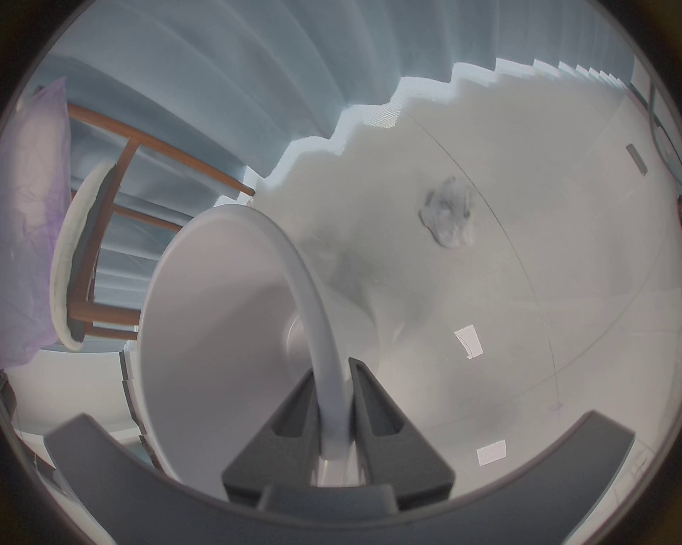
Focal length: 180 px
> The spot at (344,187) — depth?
41.8 cm.
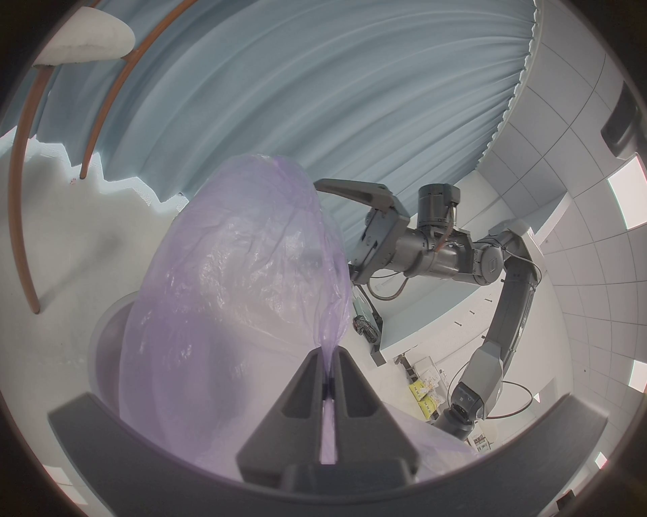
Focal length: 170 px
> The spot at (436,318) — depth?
136.5 cm.
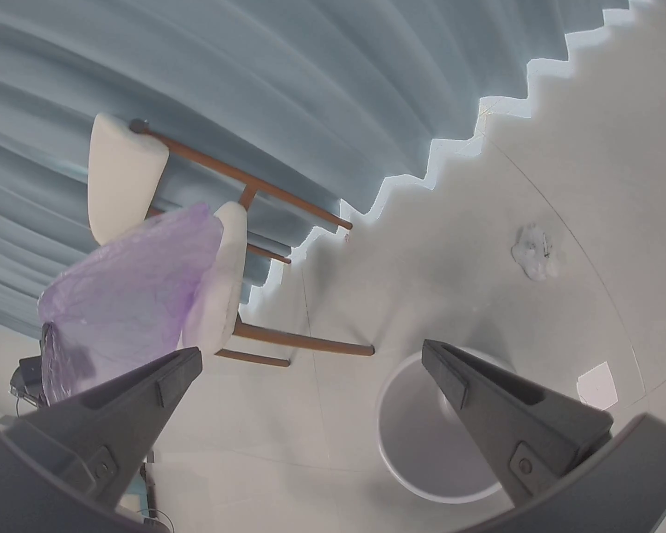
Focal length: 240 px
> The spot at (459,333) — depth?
52.3 cm.
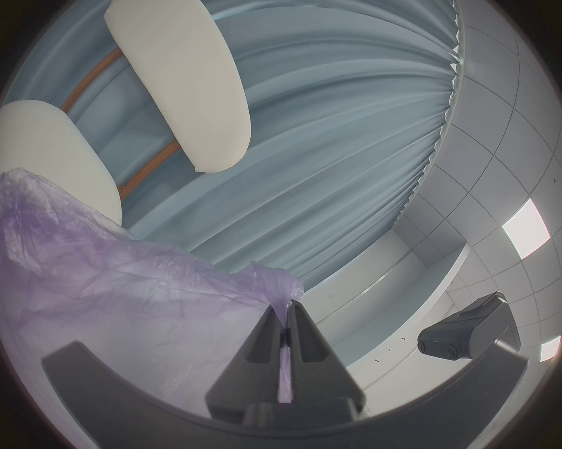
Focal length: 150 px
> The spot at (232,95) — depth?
25.9 cm.
